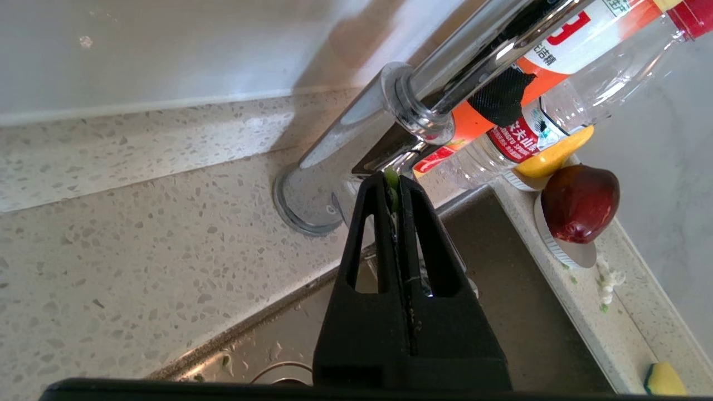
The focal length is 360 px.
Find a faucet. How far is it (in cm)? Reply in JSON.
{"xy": [392, 127], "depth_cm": 16.5}
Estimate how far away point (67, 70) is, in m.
0.123
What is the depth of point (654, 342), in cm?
44.2
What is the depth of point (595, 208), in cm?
38.1
